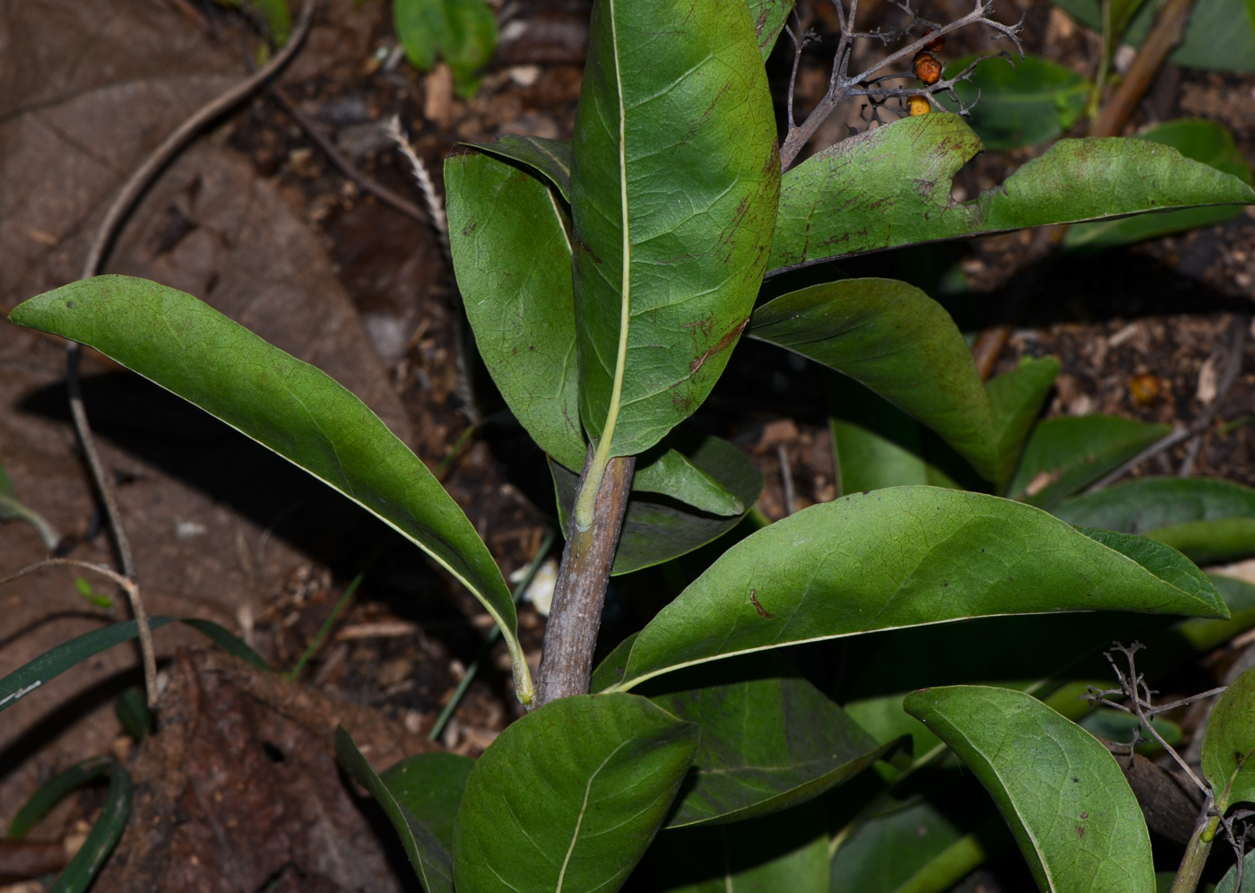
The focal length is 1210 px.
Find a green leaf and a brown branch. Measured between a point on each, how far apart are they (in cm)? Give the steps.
Green leaf: at (901, 578), depth ≈ 22.3 cm
Brown branch: at (583, 586), depth ≈ 24.2 cm
Gap in the image plane ≈ 6.0 cm
Depth gap = 24.2 - 22.3 = 1.9 cm
Straight-line distance = sqrt(gap in the image plane^2 + depth gap^2) = sqrt(6.0^2 + 1.9^2) = 6.3 cm
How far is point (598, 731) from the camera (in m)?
0.201
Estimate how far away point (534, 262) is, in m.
0.249
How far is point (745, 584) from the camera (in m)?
0.224
